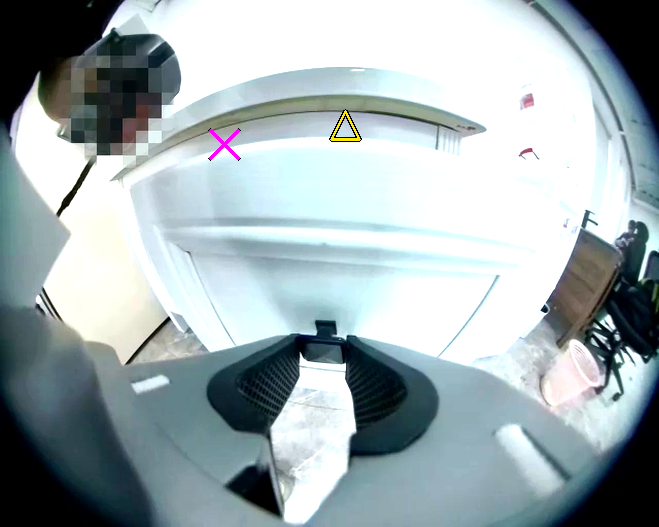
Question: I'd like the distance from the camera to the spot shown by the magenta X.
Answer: ~20cm.

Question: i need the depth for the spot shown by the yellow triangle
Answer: ~18cm.

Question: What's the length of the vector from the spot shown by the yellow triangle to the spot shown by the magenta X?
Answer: ~20cm.

